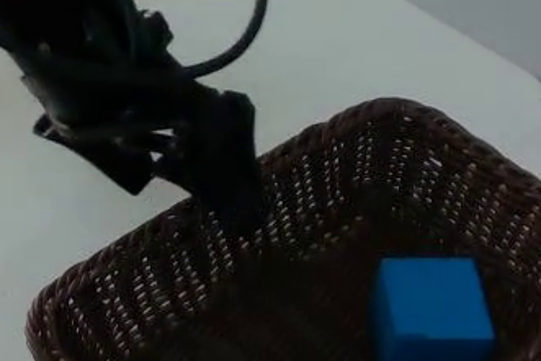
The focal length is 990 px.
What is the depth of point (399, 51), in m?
0.766
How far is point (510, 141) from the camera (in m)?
0.697
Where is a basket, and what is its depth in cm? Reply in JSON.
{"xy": [257, 319], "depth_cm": 57.5}
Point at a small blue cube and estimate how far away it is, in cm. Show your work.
Position in the image: (432, 324)
Edges: (373, 324), (491, 324)
Size in pixels = 491 - 373 = 118 px
Physical size ≈ 6.2 cm
Depth = focal length * physical size / size in pixels = 990 * 6.2 / 118 = 52.0 cm
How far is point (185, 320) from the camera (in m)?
0.571
